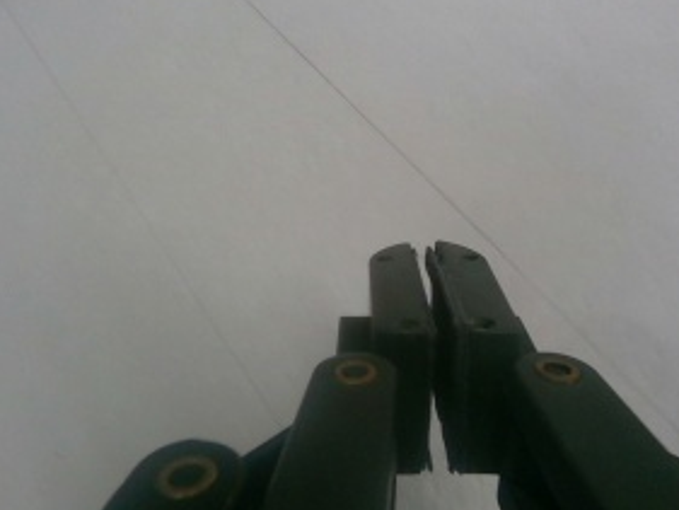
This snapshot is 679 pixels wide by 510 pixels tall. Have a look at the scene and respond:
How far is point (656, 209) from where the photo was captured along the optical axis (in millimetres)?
169

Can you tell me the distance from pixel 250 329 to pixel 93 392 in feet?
0.191

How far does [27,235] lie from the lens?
0.712 feet

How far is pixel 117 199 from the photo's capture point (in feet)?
0.705

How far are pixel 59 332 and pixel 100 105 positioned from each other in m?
0.102

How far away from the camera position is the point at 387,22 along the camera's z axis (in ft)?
0.733

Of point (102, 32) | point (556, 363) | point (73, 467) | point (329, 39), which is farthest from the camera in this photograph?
point (102, 32)

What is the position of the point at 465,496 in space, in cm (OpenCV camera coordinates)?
(3.6, 7.0, 14.9)

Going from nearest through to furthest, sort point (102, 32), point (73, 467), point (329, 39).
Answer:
point (73, 467) < point (329, 39) < point (102, 32)

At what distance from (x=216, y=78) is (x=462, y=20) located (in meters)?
0.107

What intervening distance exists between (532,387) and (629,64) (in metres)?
0.177

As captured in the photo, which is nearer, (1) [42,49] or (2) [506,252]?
(2) [506,252]

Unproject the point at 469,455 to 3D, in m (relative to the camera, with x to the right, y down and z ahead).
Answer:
(0.020, 0.030, 0.077)

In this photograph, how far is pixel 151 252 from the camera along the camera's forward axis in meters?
0.202

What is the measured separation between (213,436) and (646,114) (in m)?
0.187

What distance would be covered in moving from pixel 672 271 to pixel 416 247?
0.271 ft

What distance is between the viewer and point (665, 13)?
0.198 m

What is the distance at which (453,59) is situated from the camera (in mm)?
209

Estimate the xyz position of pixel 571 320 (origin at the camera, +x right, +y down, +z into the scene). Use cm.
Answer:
(7.3, 2.1, 16.1)

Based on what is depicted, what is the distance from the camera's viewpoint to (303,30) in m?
0.231

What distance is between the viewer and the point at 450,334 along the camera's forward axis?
0.263 feet

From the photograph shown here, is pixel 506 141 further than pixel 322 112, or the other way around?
pixel 322 112

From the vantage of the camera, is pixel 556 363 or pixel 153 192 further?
pixel 153 192
